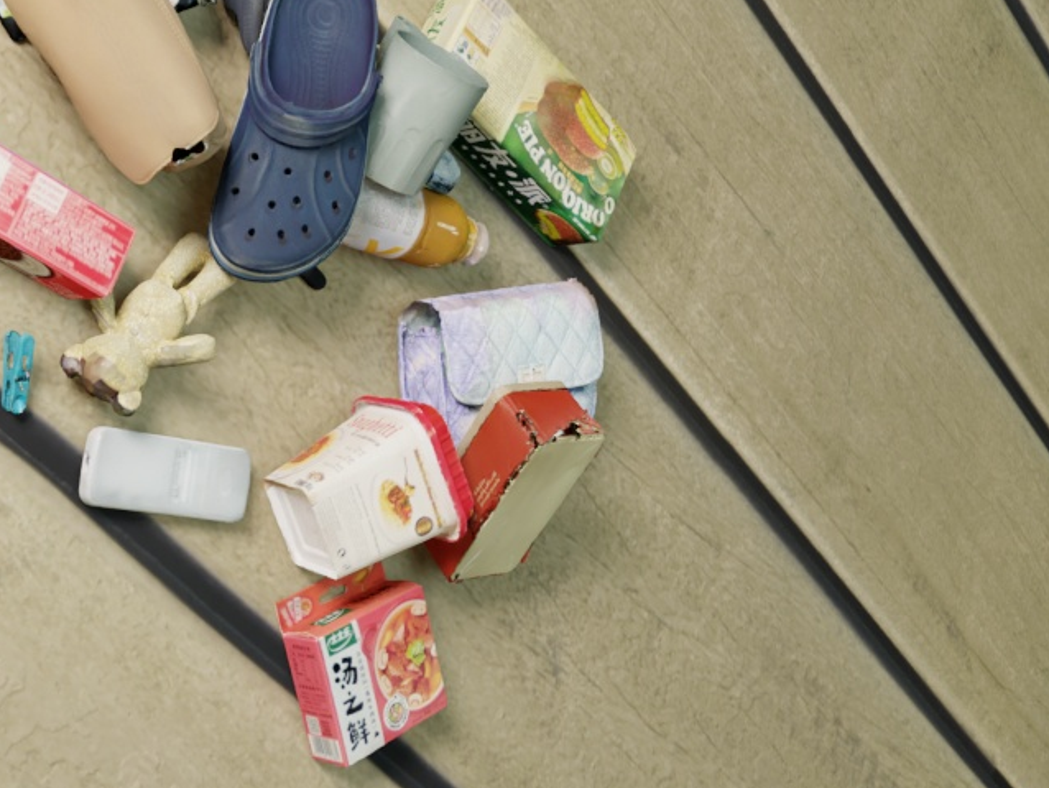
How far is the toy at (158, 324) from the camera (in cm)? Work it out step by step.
Edges: (76, 383), (229, 274)
Actual size ≈ 13.4 cm
Apparent size = √((229 − 76)² + (383 − 274)²) = 188 px
Focal length ≈ 1510 px
Depth = focal length × actual size / apparent size = 1510 × 13.4 / 188 = 107.6 cm
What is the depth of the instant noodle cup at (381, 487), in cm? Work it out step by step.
Edges: (273, 513), (456, 448)
Actual size ≈ 14.8 cm
Apparent size = √((456 − 273)² + (513 − 448)²) = 194 px
Depth = focal length × actual size / apparent size = 1510 × 14.8 / 194 = 115.2 cm
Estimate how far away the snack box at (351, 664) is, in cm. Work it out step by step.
Edges: (322, 579), (366, 758)
Actual size ≈ 14.3 cm
Apparent size = √((366 − 322)² + (758 − 579)²) = 184 px
Depth = focal length × actual size / apparent size = 1510 × 14.3 / 184 = 117.4 cm
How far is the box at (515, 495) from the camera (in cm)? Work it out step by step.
Edges: (567, 390), (442, 573)
Actual size ≈ 17.7 cm
Apparent size = √((567 − 442)² + (573 − 390)²) = 222 px
Depth = focal length × actual size / apparent size = 1510 × 17.7 / 222 = 120.4 cm
